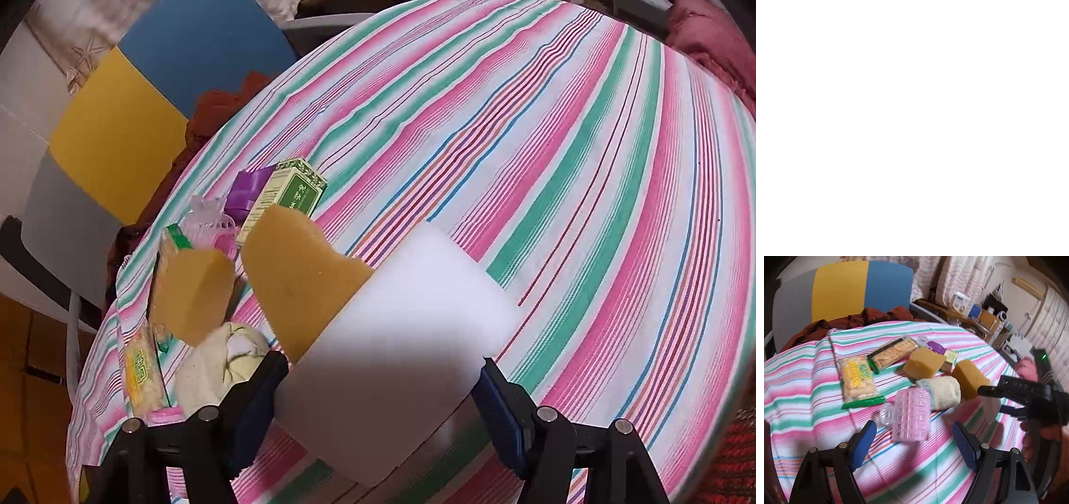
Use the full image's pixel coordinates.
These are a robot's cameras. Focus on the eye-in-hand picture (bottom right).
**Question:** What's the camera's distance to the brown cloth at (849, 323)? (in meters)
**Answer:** 0.493m.

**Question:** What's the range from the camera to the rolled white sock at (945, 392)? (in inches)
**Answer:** 6.6in.

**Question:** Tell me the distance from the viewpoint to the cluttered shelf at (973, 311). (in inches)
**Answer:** 54.1in.

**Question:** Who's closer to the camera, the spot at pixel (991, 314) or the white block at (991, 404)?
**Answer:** The white block at (991, 404).

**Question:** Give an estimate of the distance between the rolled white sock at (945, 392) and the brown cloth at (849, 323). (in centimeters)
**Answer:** 62.6cm.

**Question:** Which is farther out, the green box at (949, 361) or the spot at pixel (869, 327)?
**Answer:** The spot at pixel (869, 327).

